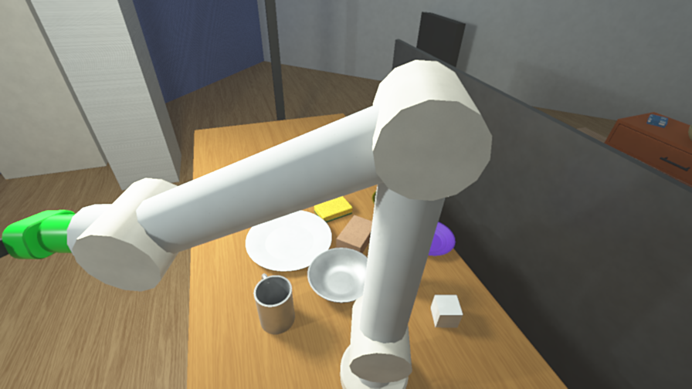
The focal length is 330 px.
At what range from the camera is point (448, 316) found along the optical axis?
0.674 meters

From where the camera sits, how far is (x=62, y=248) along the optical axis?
1.319 ft

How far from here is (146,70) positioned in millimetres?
1849

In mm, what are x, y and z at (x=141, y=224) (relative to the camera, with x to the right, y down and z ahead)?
(-224, 33, 358)

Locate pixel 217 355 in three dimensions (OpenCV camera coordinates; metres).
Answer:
(-0.251, 0.314, 0.639)

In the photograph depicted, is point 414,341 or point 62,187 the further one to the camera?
point 62,187

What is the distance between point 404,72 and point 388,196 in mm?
118

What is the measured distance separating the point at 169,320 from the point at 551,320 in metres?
1.419

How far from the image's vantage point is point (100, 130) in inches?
72.54

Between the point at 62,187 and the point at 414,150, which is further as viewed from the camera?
the point at 62,187

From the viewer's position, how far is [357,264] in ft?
2.657

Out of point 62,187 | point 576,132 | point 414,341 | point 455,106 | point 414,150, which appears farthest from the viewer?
point 62,187

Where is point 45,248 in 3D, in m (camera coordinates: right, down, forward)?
(-0.374, 0.067, 0.407)

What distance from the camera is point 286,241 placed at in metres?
0.880

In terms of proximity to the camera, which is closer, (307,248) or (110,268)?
(110,268)

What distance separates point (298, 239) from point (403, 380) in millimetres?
437

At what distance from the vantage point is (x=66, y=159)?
2189 millimetres

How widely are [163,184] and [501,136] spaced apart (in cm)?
90.1

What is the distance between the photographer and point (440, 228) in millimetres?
925

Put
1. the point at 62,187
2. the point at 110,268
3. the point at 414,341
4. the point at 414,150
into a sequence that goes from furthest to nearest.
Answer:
the point at 62,187, the point at 414,341, the point at 110,268, the point at 414,150

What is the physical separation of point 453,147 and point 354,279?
23.02 inches

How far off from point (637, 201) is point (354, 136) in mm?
691

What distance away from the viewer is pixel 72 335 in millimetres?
1327
